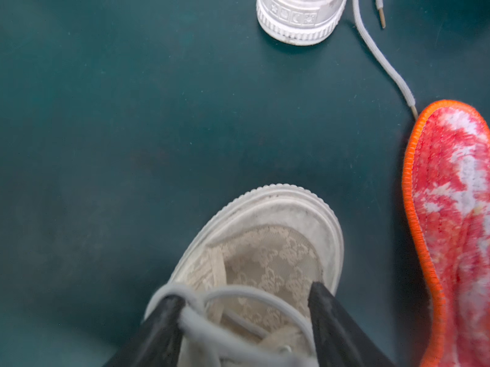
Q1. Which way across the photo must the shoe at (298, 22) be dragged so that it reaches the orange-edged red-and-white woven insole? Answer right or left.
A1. right

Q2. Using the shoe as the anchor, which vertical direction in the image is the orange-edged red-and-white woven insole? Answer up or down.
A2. down

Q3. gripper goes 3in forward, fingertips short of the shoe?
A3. yes

